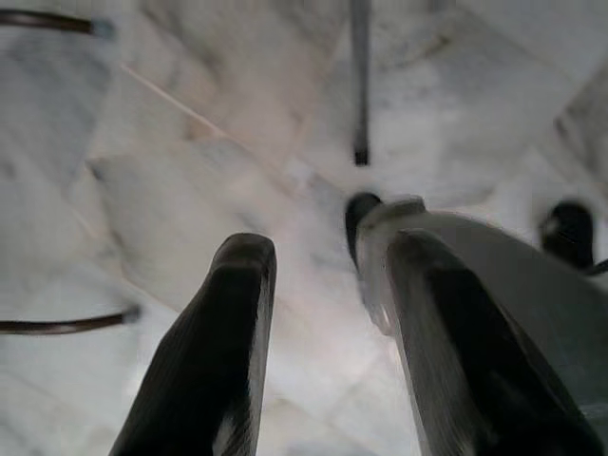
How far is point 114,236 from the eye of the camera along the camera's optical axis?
2.161ft

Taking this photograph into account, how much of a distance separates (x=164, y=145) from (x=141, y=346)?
1.198 ft

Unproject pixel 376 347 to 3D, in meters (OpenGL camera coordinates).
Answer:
(0.116, -0.204, -0.647)

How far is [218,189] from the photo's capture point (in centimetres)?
62.5

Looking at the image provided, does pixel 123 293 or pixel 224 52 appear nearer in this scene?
pixel 224 52

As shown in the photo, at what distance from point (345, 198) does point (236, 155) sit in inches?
7.34

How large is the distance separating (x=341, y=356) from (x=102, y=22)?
0.663 metres

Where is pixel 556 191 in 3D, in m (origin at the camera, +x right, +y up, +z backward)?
(0.377, 0.053, -0.579)

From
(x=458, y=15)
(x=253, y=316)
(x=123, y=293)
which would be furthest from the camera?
(x=123, y=293)

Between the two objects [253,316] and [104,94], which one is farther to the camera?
[104,94]

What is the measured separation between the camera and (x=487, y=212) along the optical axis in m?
0.595

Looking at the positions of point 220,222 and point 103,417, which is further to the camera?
point 103,417

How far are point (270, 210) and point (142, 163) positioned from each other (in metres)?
0.226

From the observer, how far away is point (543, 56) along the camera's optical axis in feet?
1.792

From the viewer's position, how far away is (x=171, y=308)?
673 mm

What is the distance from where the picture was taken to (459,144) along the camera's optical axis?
1.902ft

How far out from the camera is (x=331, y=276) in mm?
634

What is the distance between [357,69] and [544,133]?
330 millimetres

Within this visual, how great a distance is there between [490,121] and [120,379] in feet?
2.583

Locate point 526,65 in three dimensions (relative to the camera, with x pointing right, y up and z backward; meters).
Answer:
(0.316, 0.233, -0.551)

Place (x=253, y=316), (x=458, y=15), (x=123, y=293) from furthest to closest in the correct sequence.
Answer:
(x=123, y=293), (x=458, y=15), (x=253, y=316)

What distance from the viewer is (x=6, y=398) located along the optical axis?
0.790m

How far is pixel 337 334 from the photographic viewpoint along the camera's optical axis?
0.651 metres
